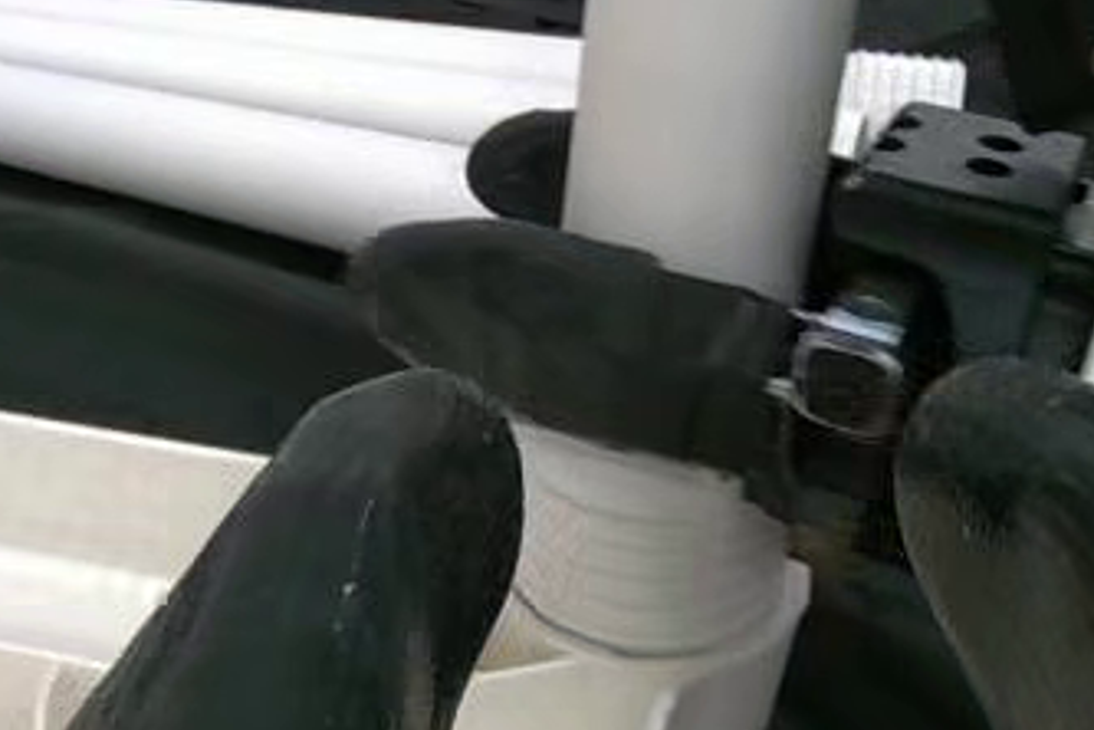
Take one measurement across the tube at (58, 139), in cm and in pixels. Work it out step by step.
Actual size ≈ 2.7 cm
Edges: (52, 175), (70, 78)
Size in the image = √((70 - 52)² + (175 - 78)²) = 99 px
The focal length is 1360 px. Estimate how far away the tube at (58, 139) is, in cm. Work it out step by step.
Distance from the camera = focal length × actual size / size in the image = 1360 × 2.7 / 99 = 37.1 cm
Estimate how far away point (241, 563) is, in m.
0.068
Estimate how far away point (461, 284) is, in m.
0.161
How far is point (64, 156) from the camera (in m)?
0.369
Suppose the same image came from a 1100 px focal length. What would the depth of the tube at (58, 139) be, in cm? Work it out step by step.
Distance from the camera = focal length × actual size / size in the image = 1100 × 2.7 / 99 = 30.0 cm
